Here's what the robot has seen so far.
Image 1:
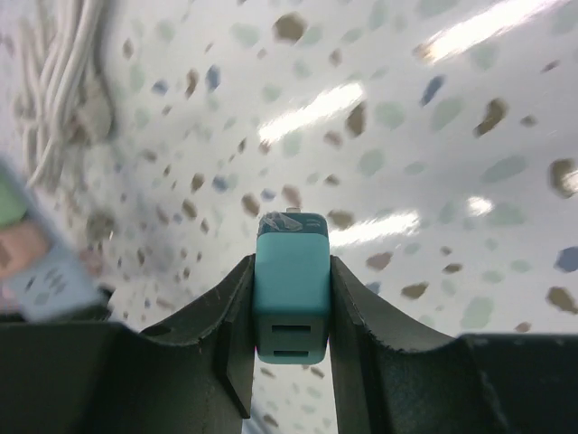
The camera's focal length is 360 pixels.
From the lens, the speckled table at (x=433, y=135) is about 200 millimetres away.
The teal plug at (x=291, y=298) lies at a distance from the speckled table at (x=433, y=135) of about 138 millimetres.
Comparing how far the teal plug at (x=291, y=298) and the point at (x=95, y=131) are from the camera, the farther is the point at (x=95, y=131).
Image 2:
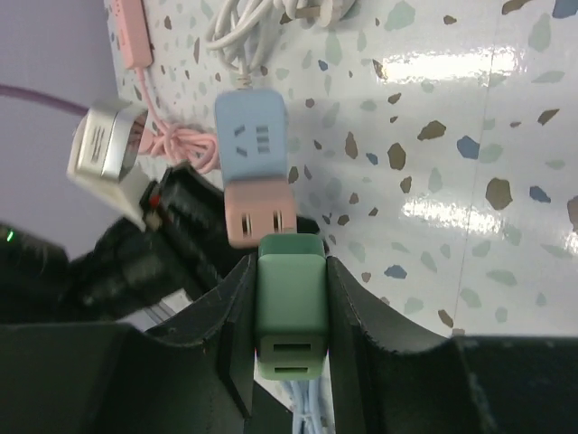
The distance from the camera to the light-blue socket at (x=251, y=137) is 232 millimetres.
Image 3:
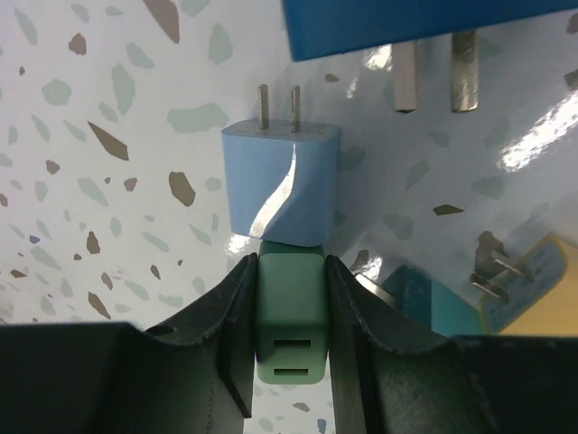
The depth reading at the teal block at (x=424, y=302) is 144 millimetres.
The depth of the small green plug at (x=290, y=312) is 117 millimetres.
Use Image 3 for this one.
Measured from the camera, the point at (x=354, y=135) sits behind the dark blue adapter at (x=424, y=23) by 74 millimetres.
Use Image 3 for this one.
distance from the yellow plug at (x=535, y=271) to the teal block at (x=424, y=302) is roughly 41 millimetres
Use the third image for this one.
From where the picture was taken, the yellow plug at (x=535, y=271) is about 125 millimetres away.
